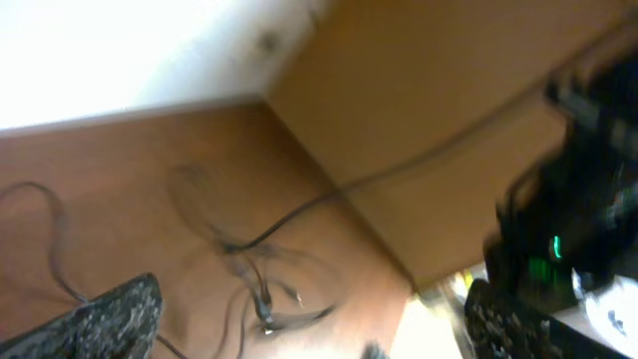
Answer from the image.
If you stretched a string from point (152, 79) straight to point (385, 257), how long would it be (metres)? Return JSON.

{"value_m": 0.781}

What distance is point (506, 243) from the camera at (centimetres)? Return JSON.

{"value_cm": 30.1}

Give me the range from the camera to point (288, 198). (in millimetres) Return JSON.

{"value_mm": 868}

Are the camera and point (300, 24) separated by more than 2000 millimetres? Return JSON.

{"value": false}

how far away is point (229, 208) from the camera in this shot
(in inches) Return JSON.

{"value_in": 28.3}

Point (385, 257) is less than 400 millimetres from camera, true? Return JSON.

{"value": false}

